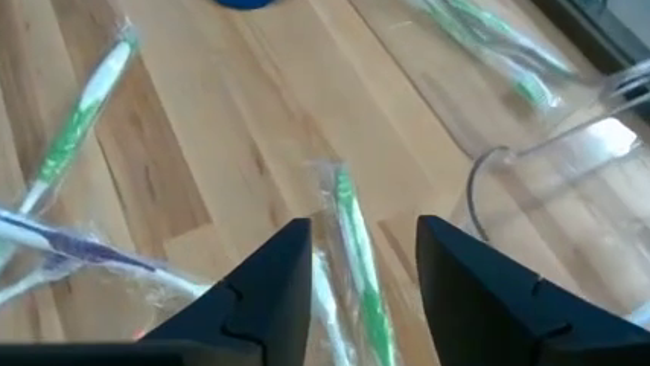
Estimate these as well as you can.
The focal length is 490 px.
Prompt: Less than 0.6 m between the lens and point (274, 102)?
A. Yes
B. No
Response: A.

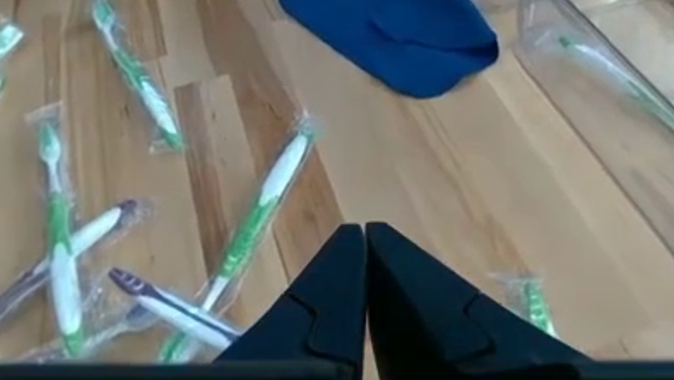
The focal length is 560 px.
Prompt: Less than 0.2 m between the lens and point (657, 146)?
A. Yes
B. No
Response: B.

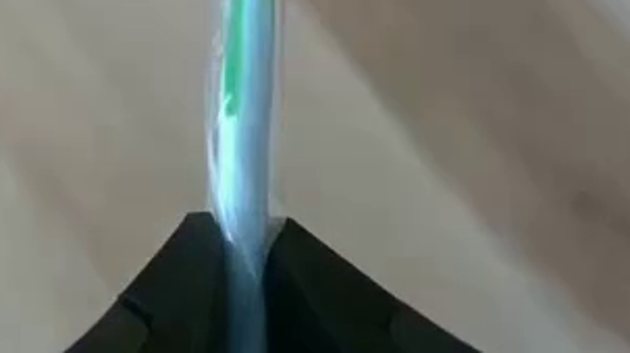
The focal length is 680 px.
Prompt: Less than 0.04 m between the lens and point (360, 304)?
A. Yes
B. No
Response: B.

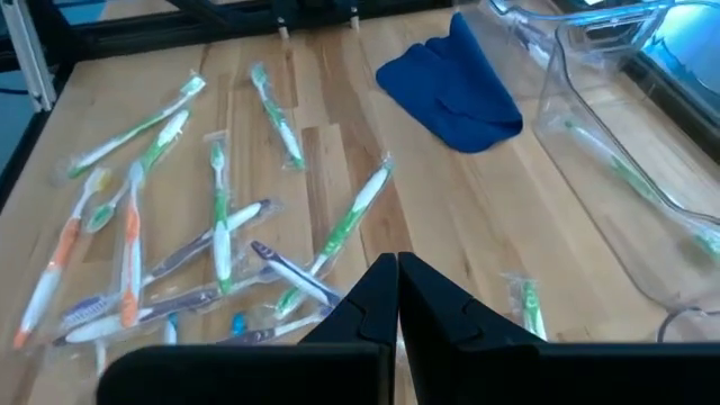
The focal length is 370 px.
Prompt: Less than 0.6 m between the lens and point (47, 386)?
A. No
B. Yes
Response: B.

